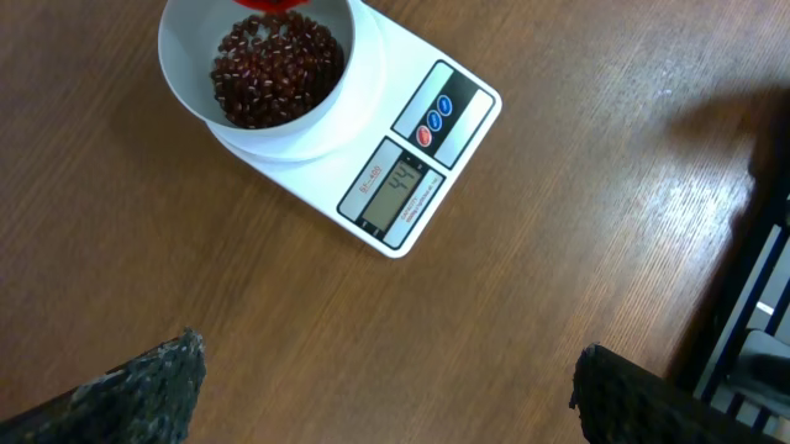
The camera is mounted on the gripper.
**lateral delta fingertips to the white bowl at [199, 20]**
5.1 inches left

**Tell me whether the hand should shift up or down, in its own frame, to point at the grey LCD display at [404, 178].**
down

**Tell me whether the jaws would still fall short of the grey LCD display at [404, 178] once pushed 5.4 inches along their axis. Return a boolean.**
true

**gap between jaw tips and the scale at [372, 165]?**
8.6 inches

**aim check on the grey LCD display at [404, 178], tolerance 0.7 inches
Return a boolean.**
false

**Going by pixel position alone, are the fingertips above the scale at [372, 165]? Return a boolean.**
false

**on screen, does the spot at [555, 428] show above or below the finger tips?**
below

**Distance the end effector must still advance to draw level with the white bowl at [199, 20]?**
8.9 inches

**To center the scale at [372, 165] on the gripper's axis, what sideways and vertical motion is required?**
0.7 inches left / 0.8 inches down

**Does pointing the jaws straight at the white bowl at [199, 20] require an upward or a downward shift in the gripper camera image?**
up

